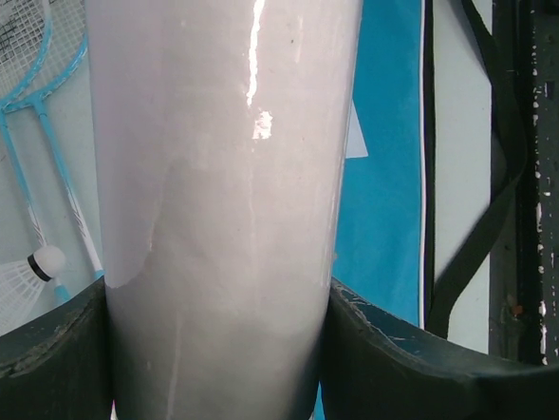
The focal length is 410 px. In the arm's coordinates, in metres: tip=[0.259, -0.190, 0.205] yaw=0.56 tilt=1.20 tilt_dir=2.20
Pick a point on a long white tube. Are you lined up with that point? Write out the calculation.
Long white tube: at (222, 75)
Spot straight below the gripper: (218, 278)
Offset right in the picture ≈ 0.014 m
Offset up in the picture ≈ 0.022 m
Picture right, in the arm's axes = (cos(yaw), sin(yaw)) = (cos(0.56), sin(0.56)) = (0.847, 0.531)
Picture up, in the arm's axes = (-sin(yaw), cos(yaw)) = (-0.531, 0.847)
Move = offset right × picture right + offset up × picture up = 0.014 × (0.847, 0.531) + 0.022 × (-0.531, 0.847) = (0.000, 0.026) m
Target = tip + move = (0.259, -0.190) + (0.000, 0.026) = (0.259, -0.164) m
Distance to move = √(0.000² + 0.026²) = 0.026 m
Lined up (within 0.02 m)? 0.026 ≥ 0.02, so no
